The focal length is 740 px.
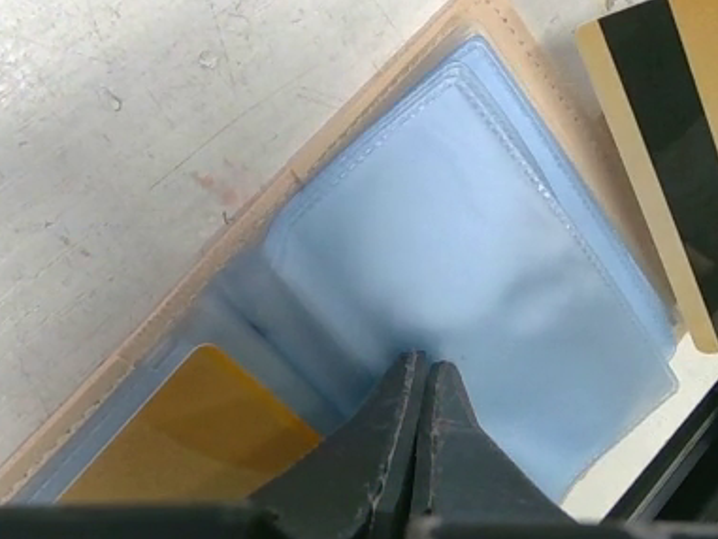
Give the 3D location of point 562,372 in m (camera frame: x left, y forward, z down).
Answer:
(-0.046, 0.163, 0.023)

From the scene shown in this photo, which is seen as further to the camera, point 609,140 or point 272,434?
point 609,140

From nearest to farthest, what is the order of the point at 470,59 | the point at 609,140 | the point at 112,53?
the point at 112,53 → the point at 470,59 → the point at 609,140

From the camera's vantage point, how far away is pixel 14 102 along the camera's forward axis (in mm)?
120

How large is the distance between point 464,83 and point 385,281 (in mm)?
41

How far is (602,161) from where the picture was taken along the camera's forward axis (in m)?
0.168

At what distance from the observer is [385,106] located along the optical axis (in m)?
0.145

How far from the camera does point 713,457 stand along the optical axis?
209 millimetres

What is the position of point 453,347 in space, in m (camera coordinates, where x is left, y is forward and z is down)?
(-0.020, 0.152, 0.016)

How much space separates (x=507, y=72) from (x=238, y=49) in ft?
0.179

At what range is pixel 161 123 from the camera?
0.129m

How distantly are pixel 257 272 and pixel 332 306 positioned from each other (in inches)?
0.61

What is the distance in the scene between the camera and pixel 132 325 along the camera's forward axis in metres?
0.131

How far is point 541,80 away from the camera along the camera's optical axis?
0.159 meters

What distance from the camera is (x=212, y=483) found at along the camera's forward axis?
0.131 meters

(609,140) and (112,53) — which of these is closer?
(112,53)

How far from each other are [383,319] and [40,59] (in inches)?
2.85

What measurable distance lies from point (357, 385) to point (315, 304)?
18 mm

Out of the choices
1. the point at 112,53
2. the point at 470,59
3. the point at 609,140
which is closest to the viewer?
the point at 112,53

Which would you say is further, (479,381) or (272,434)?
(479,381)

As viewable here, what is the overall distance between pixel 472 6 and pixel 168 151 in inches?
2.65

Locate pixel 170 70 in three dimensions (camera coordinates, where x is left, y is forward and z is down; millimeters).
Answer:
(31, 129, -33)

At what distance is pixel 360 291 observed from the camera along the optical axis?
0.143 meters
